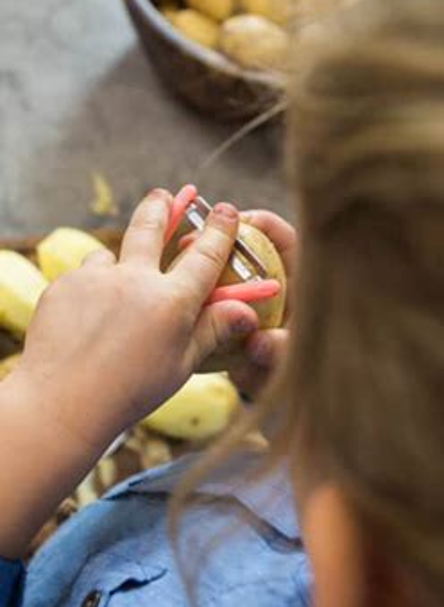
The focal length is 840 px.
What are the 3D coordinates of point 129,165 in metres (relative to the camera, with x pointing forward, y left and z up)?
(0.82, 0.09, 0.13)

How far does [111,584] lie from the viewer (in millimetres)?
444

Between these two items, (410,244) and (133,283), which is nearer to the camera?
(410,244)

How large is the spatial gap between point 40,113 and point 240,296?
46cm

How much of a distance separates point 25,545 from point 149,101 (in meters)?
0.54

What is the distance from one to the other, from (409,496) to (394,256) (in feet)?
0.21

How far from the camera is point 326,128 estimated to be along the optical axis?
0.79ft

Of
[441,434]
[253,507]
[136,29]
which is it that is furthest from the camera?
[136,29]

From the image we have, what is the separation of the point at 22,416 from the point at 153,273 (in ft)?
0.33

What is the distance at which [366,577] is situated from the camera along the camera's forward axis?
0.80ft

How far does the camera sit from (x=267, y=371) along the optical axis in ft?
1.72

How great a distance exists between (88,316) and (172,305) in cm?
4

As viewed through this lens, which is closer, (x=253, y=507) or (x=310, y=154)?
(x=310, y=154)

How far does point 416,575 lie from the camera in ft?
0.74

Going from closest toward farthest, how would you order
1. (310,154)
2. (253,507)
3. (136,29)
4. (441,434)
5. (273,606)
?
(441,434) < (310,154) < (273,606) < (253,507) < (136,29)

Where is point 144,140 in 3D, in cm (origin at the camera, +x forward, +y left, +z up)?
(84, 8, 16)

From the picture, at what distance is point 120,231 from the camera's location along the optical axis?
0.75m

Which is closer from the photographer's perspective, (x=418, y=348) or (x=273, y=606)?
(x=418, y=348)

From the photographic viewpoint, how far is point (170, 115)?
859 mm

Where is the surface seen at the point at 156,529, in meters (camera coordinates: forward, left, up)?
(0.50, 0.04, -0.14)

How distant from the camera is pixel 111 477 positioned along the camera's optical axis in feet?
2.06

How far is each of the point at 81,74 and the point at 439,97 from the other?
0.71 meters

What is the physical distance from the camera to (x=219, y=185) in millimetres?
817
